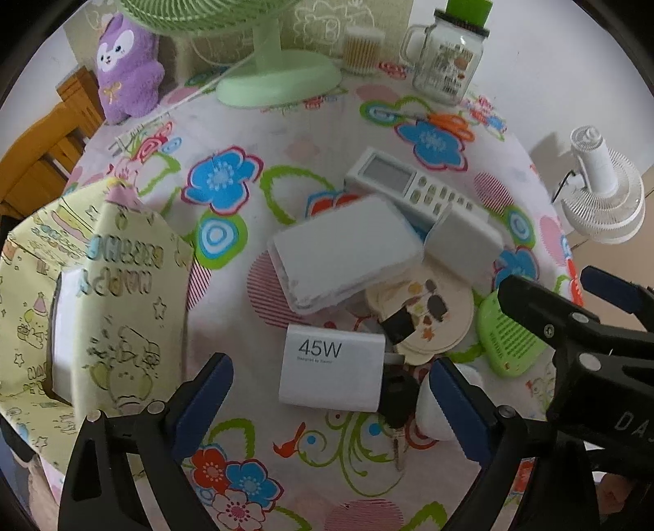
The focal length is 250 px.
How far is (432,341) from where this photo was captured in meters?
0.15

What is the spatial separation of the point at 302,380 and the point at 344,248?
77 mm

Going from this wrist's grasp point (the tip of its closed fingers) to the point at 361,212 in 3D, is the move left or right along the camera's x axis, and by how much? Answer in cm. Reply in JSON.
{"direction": "right", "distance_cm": 2.0}

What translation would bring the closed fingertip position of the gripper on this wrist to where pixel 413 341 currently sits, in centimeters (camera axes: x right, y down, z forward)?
(5.5, 0.2, 2.3)

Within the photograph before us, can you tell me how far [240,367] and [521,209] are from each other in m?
0.30

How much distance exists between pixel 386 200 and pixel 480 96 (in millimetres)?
376

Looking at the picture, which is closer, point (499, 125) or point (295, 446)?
point (295, 446)

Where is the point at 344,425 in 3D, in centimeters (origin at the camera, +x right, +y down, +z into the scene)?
(1.0, 9.0, 14.3)

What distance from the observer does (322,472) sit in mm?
132

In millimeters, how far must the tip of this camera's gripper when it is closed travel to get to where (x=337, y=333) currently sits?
12

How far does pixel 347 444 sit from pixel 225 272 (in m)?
0.14

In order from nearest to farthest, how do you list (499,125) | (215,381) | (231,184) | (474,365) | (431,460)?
(215,381) < (431,460) < (474,365) < (231,184) < (499,125)

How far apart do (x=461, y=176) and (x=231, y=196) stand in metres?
0.22

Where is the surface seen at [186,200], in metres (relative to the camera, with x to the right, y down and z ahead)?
(-0.126, -0.074, 0.186)

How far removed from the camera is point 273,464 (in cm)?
13.2

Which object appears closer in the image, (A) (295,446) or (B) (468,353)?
(A) (295,446)

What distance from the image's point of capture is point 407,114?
0.24 metres

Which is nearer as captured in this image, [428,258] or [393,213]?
[393,213]

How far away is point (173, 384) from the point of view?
12.9 centimetres

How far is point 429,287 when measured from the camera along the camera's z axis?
16.5 cm

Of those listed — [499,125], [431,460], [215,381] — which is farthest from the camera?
[499,125]

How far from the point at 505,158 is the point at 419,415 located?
1.009ft

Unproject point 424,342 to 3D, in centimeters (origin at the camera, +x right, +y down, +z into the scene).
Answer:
(6.2, 3.7, 15.3)

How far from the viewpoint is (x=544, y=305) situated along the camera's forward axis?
0.217 ft

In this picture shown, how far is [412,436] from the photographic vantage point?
0.14 metres

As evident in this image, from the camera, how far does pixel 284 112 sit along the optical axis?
8.95 inches

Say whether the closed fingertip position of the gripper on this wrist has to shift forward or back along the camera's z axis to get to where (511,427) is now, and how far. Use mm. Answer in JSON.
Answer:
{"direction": "back", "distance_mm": 76}
